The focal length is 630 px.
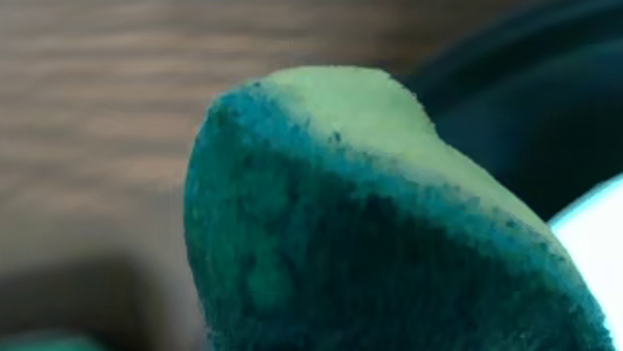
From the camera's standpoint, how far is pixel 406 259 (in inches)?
2.38

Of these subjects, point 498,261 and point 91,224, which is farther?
point 91,224

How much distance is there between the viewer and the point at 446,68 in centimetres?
22.3

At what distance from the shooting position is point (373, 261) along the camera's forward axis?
0.198ft

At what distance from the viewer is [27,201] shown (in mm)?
249

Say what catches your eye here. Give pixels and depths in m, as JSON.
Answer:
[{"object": "dark green sponge", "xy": [369, 303], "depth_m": 0.061}]

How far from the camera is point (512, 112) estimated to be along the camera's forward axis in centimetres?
21.9

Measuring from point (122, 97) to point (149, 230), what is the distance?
5.3 centimetres

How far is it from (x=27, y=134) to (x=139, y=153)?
0.158ft

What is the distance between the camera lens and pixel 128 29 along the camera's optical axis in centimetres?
24.8

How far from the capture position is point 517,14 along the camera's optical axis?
0.733ft

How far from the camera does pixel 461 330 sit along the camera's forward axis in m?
0.06

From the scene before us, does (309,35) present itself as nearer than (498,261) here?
No

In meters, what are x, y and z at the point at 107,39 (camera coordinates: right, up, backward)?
(-0.080, 0.053, -0.249)

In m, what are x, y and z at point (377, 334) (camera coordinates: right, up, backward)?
(0.006, -0.016, -0.061)

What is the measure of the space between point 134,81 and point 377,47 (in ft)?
0.31

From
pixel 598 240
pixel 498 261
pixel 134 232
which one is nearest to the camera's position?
pixel 498 261

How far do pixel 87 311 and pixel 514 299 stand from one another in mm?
213
